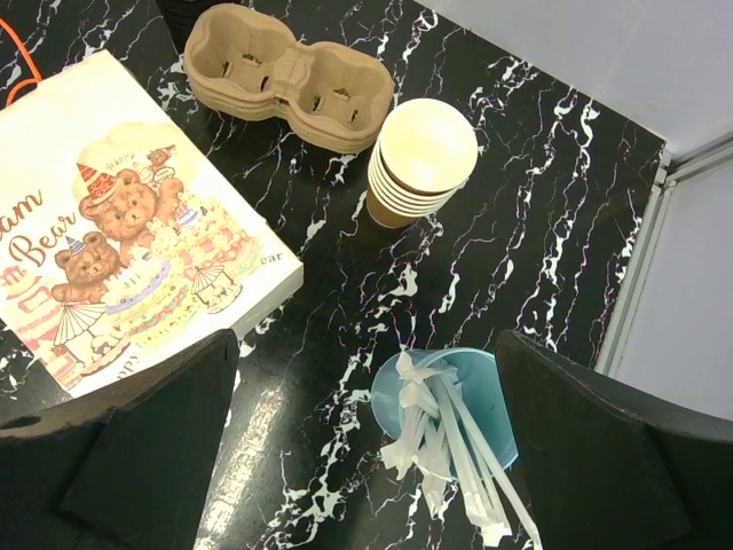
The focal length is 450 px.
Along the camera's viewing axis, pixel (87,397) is 9.1 cm out.
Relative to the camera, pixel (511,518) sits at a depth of 50.6 cm.
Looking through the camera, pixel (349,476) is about 48.5 cm away.
